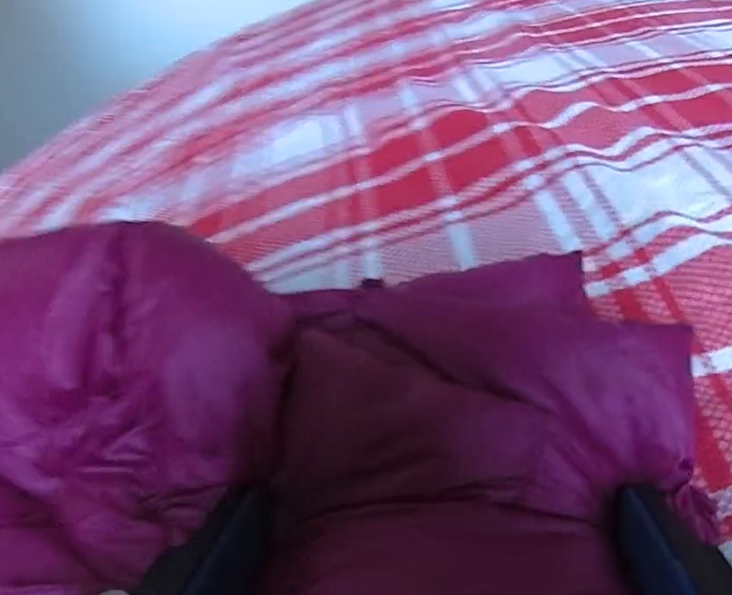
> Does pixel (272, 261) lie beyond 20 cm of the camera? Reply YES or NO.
YES
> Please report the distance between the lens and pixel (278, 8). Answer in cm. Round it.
185 cm
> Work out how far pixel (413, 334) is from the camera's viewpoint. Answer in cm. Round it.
13 cm
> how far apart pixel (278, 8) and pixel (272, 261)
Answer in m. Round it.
1.97 m
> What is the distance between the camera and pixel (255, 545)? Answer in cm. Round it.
10 cm
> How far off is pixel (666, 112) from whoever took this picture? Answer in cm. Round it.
22 cm
